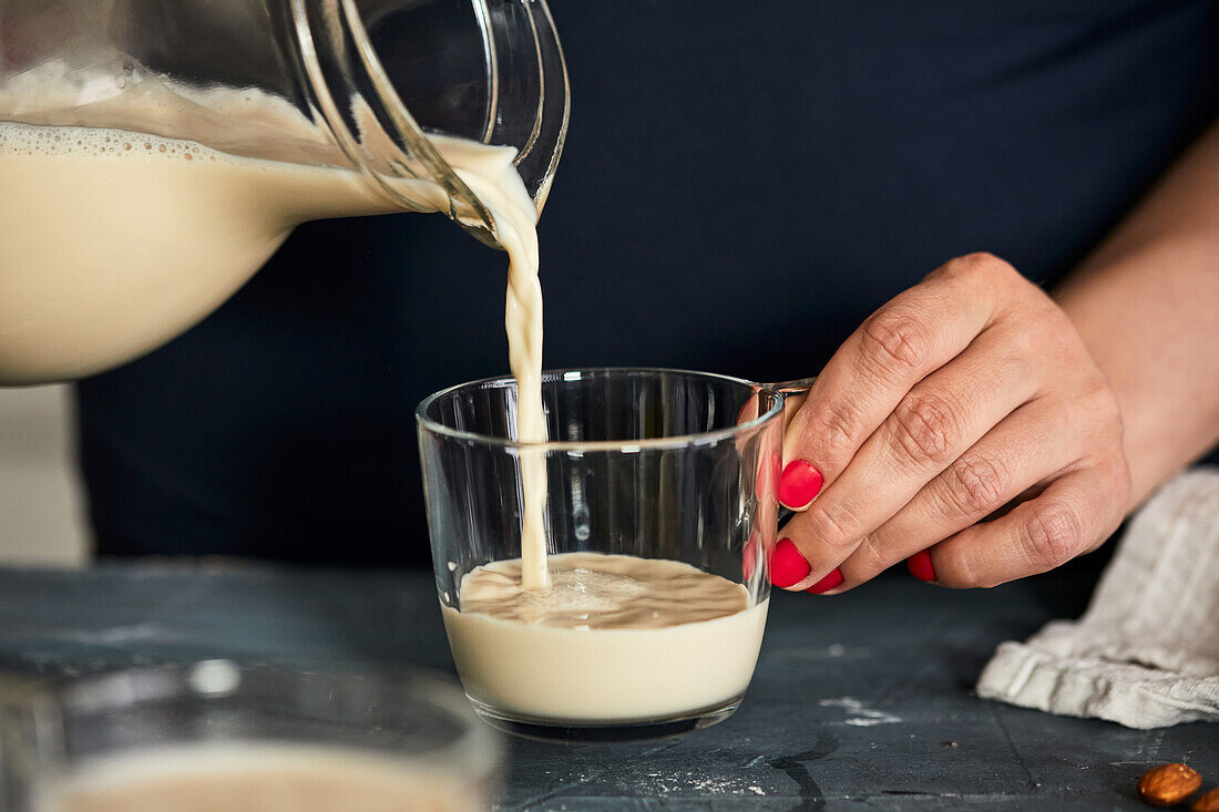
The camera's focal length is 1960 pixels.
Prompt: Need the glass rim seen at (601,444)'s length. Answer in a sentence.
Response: In the real world, the longest dimension of the glass rim seen at (601,444) is about 9 centimetres.

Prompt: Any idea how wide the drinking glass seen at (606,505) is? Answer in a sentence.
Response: Edge to edge, the drinking glass seen at (606,505) spans 9 centimetres.

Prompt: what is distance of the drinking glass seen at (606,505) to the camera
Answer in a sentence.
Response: The drinking glass seen at (606,505) sits 47 centimetres from the camera.

